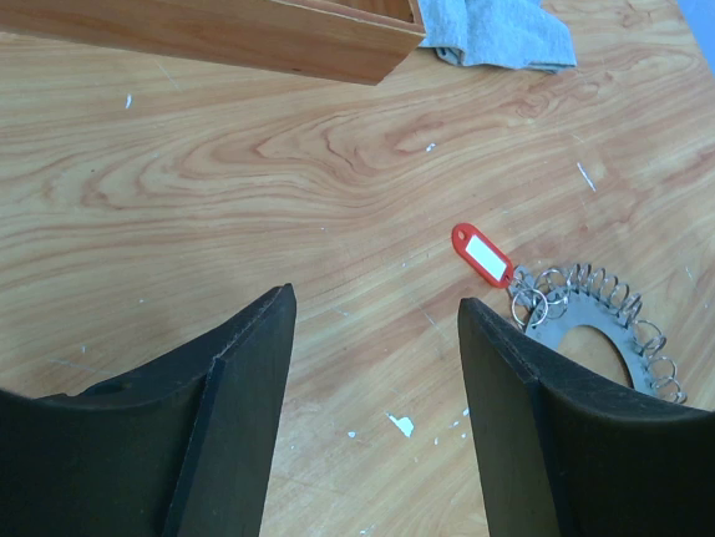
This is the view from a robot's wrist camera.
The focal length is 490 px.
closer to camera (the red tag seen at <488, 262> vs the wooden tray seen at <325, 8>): the wooden tray
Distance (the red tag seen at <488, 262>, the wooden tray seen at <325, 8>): 16.6 centimeters
